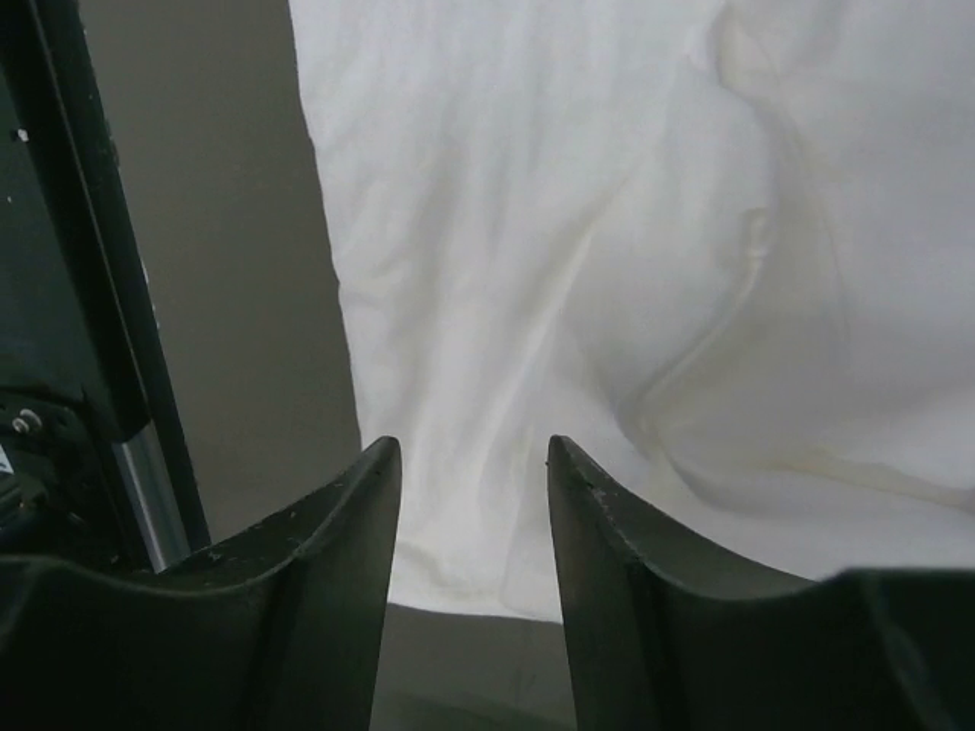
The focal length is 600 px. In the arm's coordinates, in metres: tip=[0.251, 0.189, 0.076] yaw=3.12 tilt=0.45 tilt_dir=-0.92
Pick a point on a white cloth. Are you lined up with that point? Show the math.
White cloth: at (661, 232)
Going straight down, the gripper lands at: (520, 355)
Offset right in the picture ≈ 0.038 m
Offset up in the picture ≈ 0.047 m
Picture right, in the arm's axes = (cos(yaw), sin(yaw)) = (cos(3.12), sin(3.12)) = (-1.000, 0.022)
Picture up, in the arm's axes = (-sin(yaw), cos(yaw)) = (-0.022, -1.000)
Move = offset right × picture right + offset up × picture up = 0.038 × (-1.000, 0.022) + 0.047 × (-0.022, -1.000) = (-0.039, -0.046) m
Goal = tip + move = (0.251, 0.189) + (-0.039, -0.046) = (0.212, 0.143) m
Length of the move = √((-0.039)² + (-0.046)²) = 0.060 m
Lined up (within 0.02 m)? 0.060 ≥ 0.02, so no
